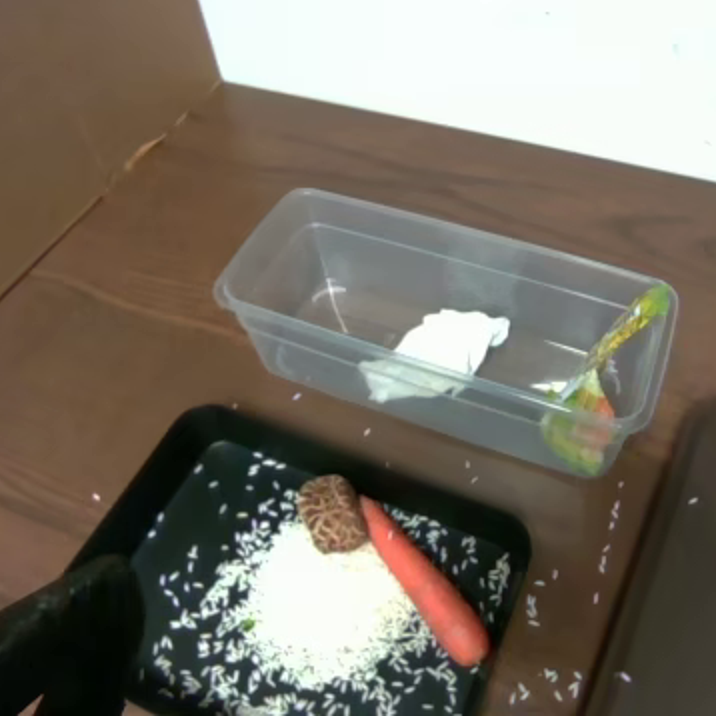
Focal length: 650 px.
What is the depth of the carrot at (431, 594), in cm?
42.8
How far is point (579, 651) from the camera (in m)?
0.411
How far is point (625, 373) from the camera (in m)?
0.448
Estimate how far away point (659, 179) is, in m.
0.682
